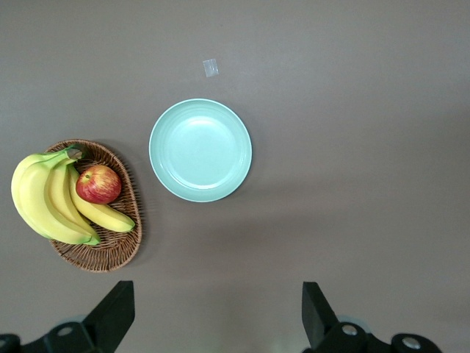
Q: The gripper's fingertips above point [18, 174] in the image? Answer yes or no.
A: no
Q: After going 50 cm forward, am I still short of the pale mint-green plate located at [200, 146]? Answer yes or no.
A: no
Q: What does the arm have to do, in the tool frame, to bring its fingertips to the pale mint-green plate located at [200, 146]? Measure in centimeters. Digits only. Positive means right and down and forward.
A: [-6.3, -9.2, 40.5]
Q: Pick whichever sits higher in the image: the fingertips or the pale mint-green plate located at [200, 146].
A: the pale mint-green plate located at [200, 146]
